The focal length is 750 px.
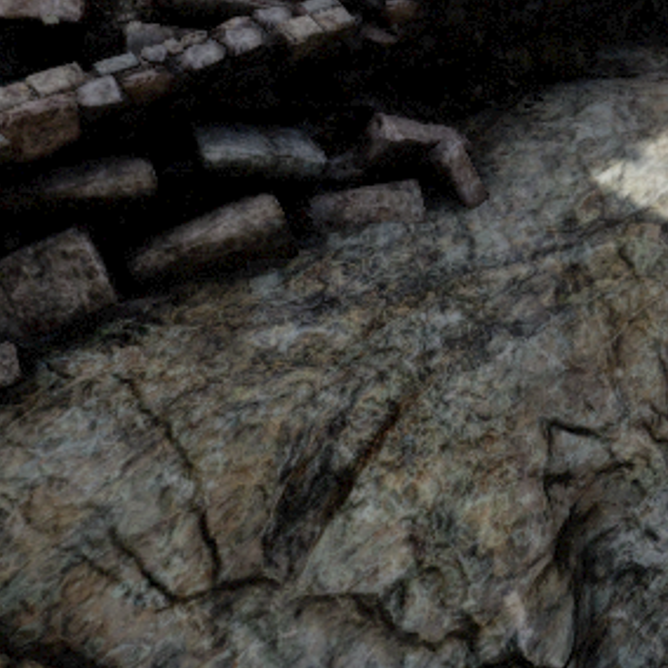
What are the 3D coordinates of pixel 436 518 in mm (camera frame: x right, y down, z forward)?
(433, 715, 3164)

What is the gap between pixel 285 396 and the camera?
332cm

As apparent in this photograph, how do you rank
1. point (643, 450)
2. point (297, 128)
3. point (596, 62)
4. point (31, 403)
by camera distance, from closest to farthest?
point (31, 403) → point (643, 450) → point (297, 128) → point (596, 62)

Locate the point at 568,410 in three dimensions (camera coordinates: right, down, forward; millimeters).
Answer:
(1134, 348, 3596)

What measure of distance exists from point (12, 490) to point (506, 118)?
3.38 meters

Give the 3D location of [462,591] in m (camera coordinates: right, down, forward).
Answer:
(0.52, 0.97, 3.08)

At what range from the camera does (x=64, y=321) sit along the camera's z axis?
347 cm

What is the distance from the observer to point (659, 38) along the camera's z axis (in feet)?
18.2

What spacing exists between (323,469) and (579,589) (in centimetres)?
121

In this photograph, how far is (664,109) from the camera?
4.83 m

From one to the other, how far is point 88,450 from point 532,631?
6.14 feet

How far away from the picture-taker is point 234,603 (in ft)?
9.71

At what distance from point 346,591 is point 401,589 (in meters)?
0.21

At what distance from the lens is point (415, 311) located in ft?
12.0

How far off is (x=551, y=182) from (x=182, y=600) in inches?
115

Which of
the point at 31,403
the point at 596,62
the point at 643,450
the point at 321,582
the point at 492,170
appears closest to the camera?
the point at 321,582

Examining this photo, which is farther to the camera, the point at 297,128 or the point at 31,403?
the point at 297,128

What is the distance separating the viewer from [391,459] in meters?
3.23

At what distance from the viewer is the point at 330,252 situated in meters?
3.81

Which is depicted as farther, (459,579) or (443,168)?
(443,168)

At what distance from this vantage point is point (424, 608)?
10.1ft

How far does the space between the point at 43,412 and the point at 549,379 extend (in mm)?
2218

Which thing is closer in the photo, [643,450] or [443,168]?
[643,450]
